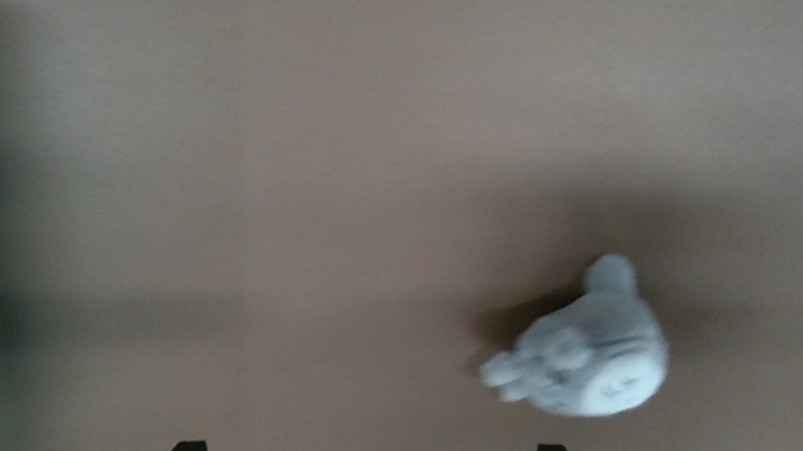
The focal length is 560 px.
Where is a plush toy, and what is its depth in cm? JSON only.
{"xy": [591, 360], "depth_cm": 33.2}
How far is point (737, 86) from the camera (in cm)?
36.9
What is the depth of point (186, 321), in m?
0.36
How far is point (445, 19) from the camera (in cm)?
33.5
